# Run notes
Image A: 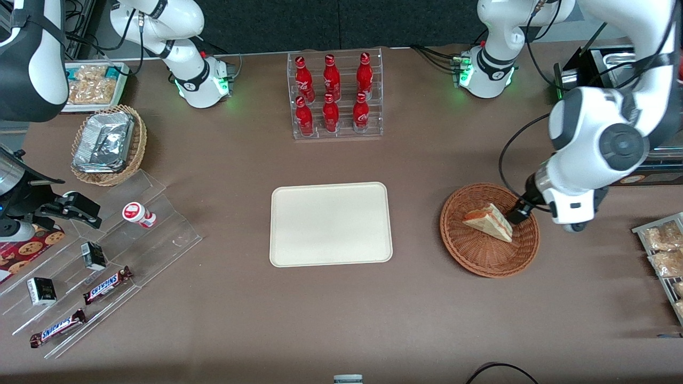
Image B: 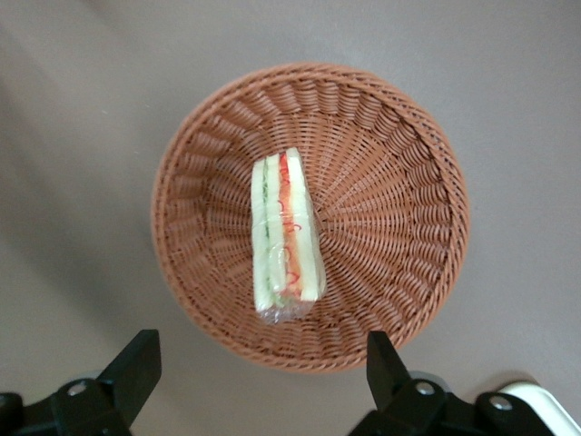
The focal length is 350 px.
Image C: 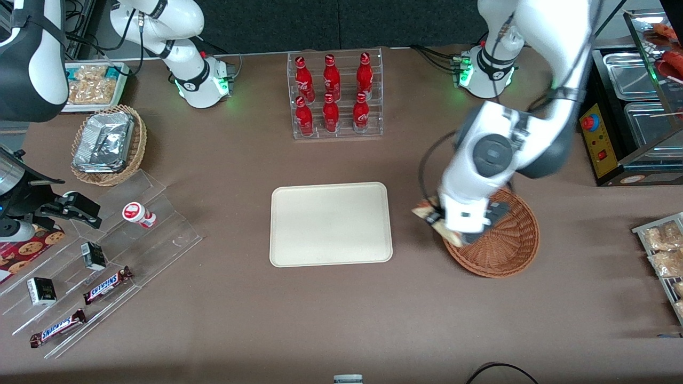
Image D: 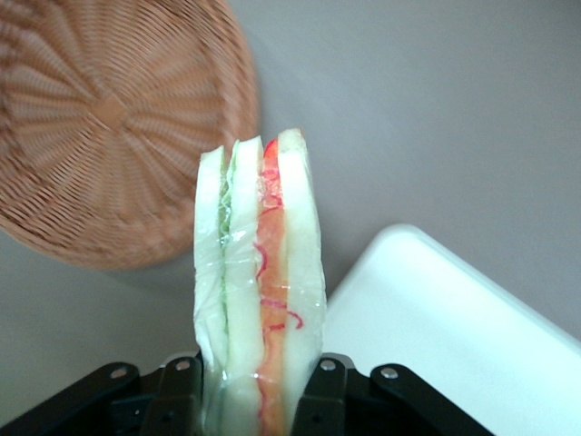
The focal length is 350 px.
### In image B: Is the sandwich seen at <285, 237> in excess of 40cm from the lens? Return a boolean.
false

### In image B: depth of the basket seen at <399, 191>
About 35.1cm from the camera.

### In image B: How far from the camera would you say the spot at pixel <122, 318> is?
Somewhere near 42.2cm.

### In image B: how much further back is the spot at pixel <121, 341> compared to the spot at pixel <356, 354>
About 8.4cm.

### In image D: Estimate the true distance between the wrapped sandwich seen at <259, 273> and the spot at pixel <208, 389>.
Somewhere around 4.2cm.

